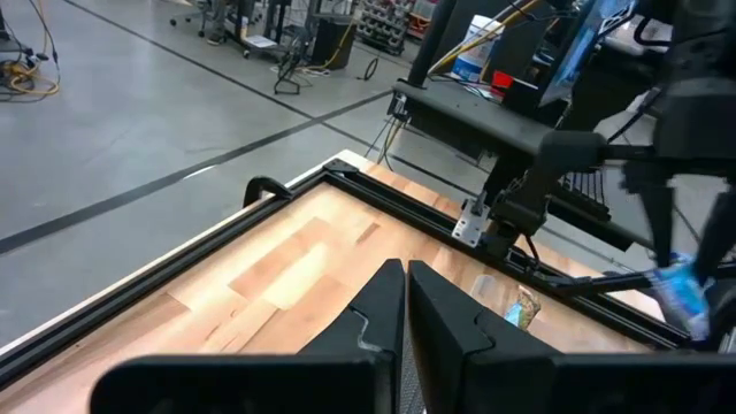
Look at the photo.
the spot at x=5, y=231 or the single tan bar seen at x=526, y=309 farther away: The spot at x=5, y=231
the spot at x=144, y=307 to the single tan bar seen at x=526, y=309 straight line: 47.7cm
the spot at x=144, y=307 vs the spot at x=703, y=113 closest: The spot at x=703, y=113
farther one between the spot at x=690, y=262 and the spot at x=137, y=50: The spot at x=137, y=50
farther target (the spot at x=694, y=124, the spot at x=18, y=174): The spot at x=18, y=174
line length the spot at x=18, y=174 to the spot at x=690, y=262: 232.4cm
